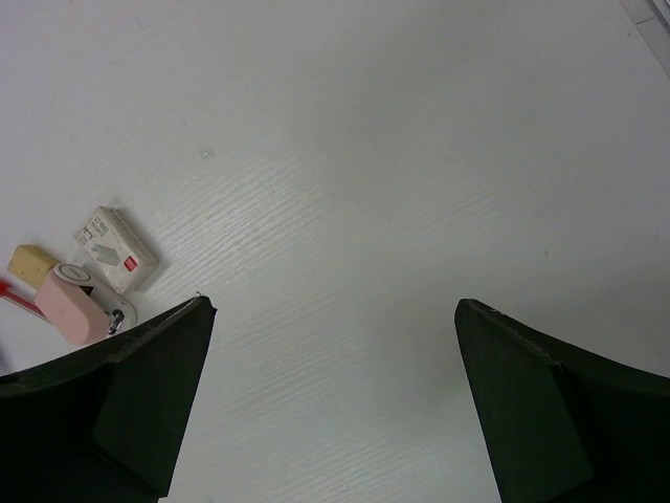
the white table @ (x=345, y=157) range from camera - 258 millimeters.
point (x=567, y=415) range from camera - 77 millimeters.
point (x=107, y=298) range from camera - 284 millimeters.
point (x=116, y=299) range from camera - 285 millimeters.
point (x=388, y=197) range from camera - 253 millimeters.
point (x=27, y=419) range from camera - 62 millimeters.
